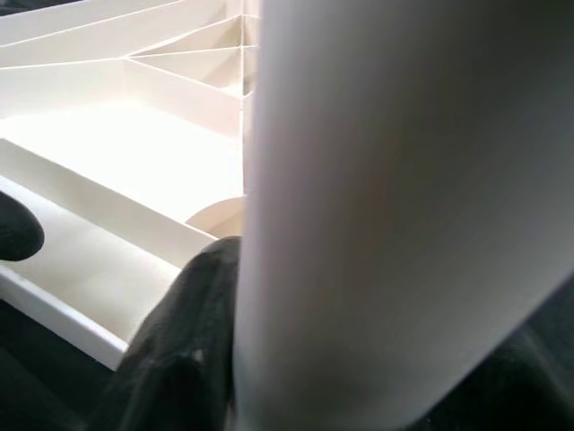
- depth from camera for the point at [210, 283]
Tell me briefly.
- It's about 6.5 cm away.
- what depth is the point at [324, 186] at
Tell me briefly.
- 5.2 cm, roughly.
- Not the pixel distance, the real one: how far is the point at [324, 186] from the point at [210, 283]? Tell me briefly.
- About 2.8 cm, straight-line.
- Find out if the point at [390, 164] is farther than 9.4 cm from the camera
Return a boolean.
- False
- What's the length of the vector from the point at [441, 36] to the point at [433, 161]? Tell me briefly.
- They're about 1.5 cm apart.
